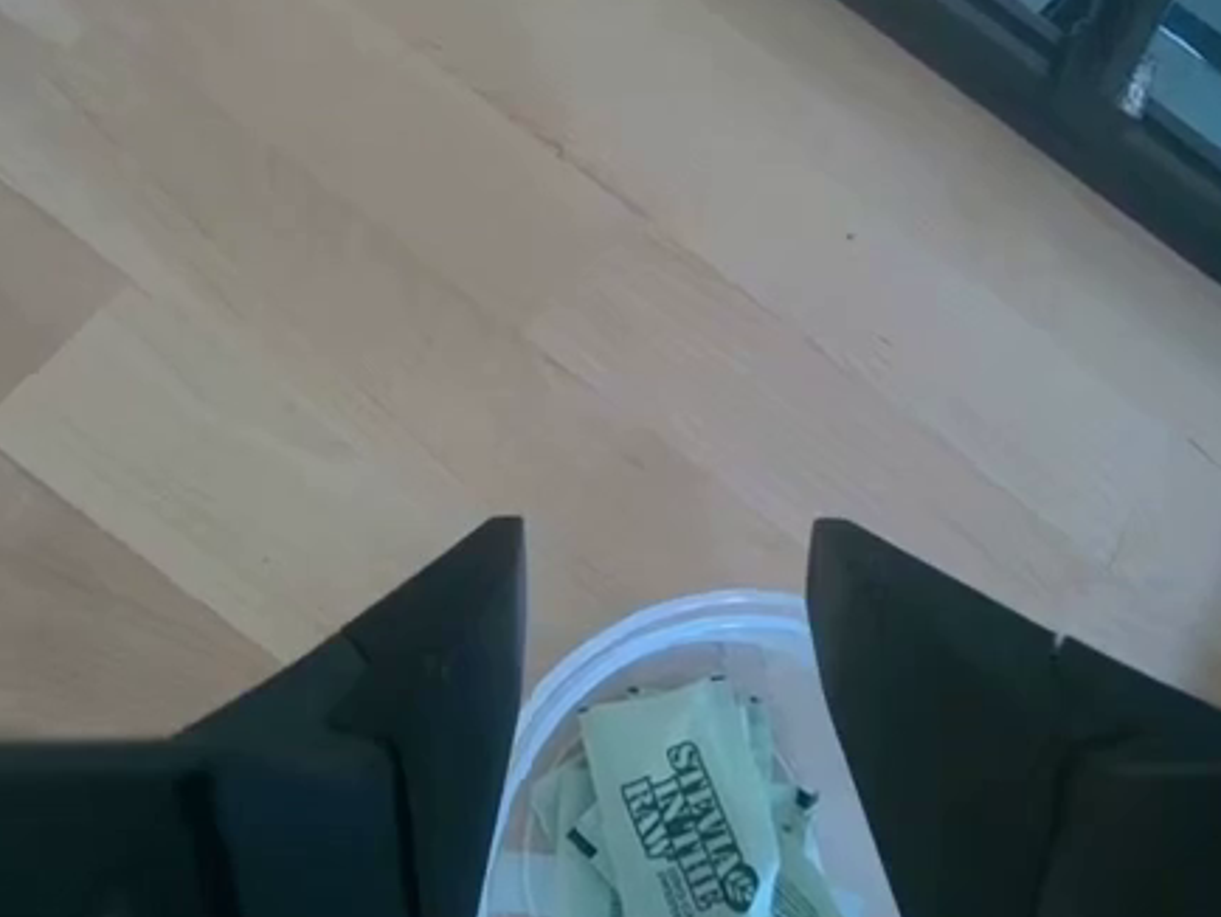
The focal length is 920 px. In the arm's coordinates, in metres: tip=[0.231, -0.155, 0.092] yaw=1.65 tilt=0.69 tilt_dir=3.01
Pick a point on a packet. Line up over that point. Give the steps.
Packet: at (668, 744)
Where the gripper would land: (575, 637)
Offset right in the image: about 0.024 m
Offset up in the image: about -0.019 m
Image right, in the arm's axes = (cos(yaw), sin(yaw)) = (cos(1.65), sin(1.65)) = (-0.079, 0.997)
Image up, in the arm's axes = (-sin(yaw), cos(yaw)) = (-0.997, -0.079)
Move = offset right * image right + offset up * image up = 0.024 * (-0.079, 0.997) + (-0.019) * (-0.997, -0.079) = (0.017, 0.025) m
Target = tip + move = (0.231, -0.155) + (0.017, 0.025) = (0.248, -0.130) m
Distance to move = sqrt(0.017^2 + 0.025^2) = 0.030 m
Lined up already (within 0.02 m)? 0.030 >= 0.02, so no
